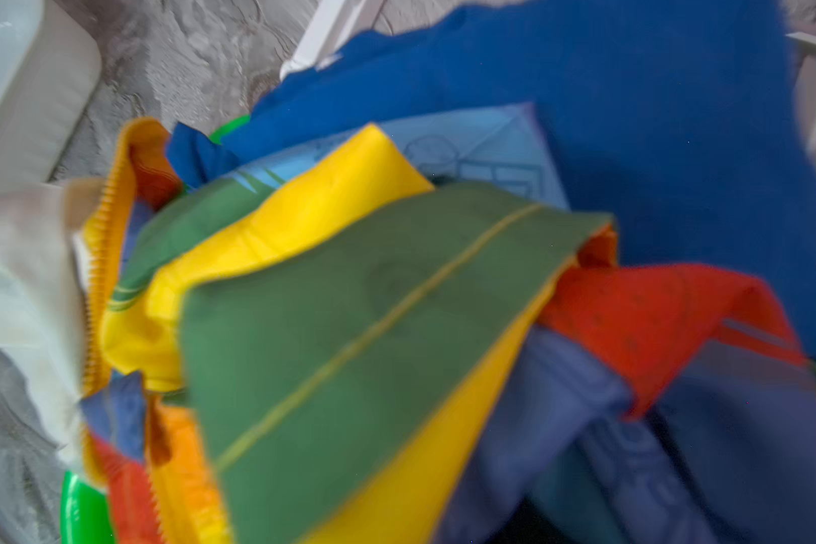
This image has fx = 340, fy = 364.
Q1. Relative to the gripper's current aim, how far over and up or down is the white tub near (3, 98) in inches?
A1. 12.0 inches to the left, then 2.8 inches up

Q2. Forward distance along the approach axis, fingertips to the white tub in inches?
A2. around 8.6 inches

